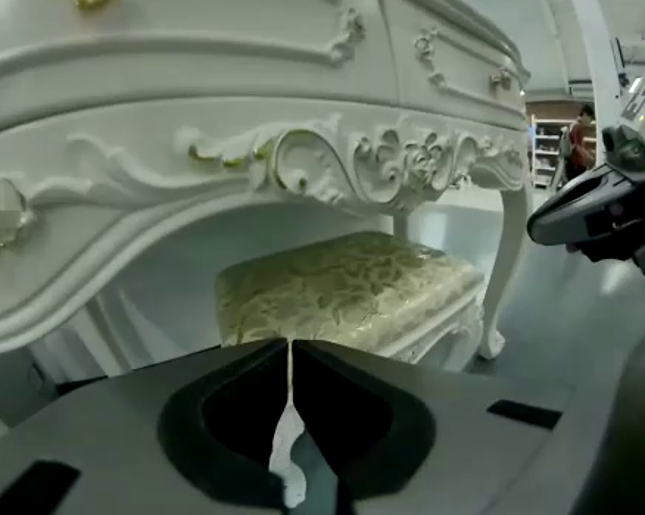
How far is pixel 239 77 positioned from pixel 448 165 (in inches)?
7.90

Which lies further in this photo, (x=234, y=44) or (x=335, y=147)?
(x=335, y=147)

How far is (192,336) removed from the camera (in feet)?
1.737

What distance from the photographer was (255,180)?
101 mm

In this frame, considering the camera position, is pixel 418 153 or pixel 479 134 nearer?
pixel 418 153

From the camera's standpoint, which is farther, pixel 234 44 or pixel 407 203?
pixel 407 203

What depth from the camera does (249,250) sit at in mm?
552

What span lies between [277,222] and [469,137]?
46.3cm

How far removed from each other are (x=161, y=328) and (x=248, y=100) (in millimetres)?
605

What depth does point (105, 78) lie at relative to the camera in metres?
0.046

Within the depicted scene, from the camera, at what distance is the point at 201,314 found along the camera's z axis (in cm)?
52.7

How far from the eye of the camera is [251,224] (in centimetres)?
53.2

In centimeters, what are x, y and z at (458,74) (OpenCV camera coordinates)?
(15.8, -19.3, 18.1)

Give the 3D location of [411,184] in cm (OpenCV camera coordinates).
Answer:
(7.1, -5.5, 16.5)

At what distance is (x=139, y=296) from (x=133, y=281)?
4.1cm

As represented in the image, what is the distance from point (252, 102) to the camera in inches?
3.58

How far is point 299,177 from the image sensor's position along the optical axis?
11.4 cm

